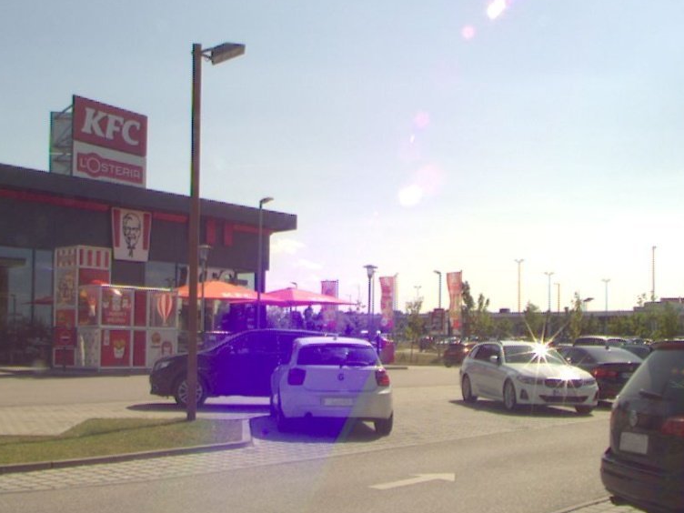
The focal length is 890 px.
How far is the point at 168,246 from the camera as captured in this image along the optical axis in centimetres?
3724

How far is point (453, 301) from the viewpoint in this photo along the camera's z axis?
216ft

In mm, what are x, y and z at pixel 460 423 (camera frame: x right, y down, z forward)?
(2106, 2867, 15880)

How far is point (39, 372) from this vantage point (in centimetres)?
2608

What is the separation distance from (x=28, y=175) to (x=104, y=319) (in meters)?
6.16

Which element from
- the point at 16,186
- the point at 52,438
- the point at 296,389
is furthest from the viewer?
the point at 16,186

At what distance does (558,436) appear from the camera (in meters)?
14.2

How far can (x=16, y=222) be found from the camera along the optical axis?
104 ft

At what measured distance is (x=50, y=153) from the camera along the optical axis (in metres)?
76.3

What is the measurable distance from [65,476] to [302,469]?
8.44ft

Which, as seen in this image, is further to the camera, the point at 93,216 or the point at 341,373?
the point at 93,216

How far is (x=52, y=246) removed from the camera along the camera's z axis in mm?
32910

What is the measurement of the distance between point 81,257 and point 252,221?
482 inches

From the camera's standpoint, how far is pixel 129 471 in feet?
30.8

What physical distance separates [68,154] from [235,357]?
208 feet

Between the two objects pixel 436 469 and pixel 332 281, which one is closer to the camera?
pixel 436 469

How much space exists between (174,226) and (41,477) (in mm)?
29069

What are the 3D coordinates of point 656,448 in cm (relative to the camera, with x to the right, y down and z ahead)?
(226, 133, 644)

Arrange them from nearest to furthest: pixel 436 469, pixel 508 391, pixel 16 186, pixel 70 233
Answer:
pixel 436 469 → pixel 508 391 → pixel 16 186 → pixel 70 233

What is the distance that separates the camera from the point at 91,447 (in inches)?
420

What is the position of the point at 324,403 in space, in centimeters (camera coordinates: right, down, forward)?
(-27, 206, 1286)

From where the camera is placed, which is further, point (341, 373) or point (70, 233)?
point (70, 233)

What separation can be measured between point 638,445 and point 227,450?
19.7ft
